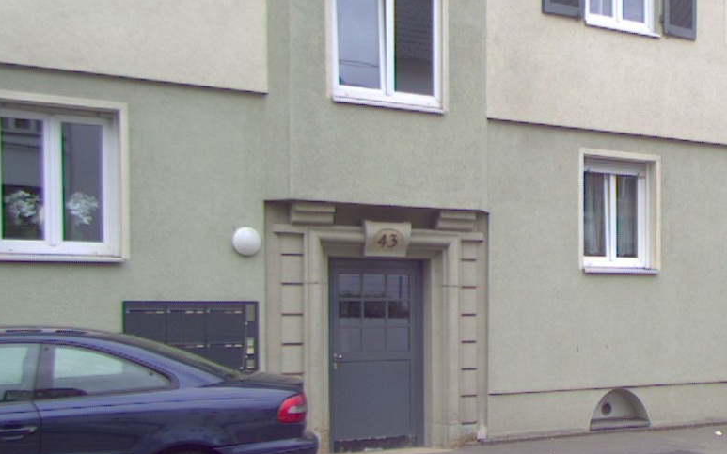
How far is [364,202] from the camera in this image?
417 inches

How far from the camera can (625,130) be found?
11664mm

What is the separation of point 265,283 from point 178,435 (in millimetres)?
3563

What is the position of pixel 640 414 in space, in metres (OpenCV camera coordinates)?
(3.54, 2.32, 11.48)

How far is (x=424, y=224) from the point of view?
10.6m

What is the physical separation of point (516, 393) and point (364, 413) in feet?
6.00

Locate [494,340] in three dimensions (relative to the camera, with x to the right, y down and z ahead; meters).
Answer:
(1.54, 1.29, 10.91)

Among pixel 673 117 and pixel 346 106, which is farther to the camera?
pixel 673 117

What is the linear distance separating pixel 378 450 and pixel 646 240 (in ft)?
14.9

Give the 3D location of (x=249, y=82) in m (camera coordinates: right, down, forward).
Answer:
(-1.10, -1.41, 10.20)

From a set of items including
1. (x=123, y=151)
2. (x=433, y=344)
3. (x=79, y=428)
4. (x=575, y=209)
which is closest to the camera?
(x=79, y=428)

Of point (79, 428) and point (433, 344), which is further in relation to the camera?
point (433, 344)

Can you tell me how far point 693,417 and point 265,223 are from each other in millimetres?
5942

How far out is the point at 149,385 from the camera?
6.56 meters

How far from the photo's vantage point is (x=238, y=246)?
10.0m

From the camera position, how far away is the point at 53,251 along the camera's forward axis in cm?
952

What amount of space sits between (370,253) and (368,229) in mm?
519

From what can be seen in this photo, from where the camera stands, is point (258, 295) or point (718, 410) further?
point (718, 410)

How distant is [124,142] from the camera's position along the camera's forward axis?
32.0 feet

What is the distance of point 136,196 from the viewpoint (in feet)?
32.0

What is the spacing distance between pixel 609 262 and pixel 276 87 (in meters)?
4.56

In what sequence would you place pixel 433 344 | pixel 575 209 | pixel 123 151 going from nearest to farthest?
pixel 123 151
pixel 433 344
pixel 575 209

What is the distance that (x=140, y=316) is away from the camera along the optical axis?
9714 millimetres
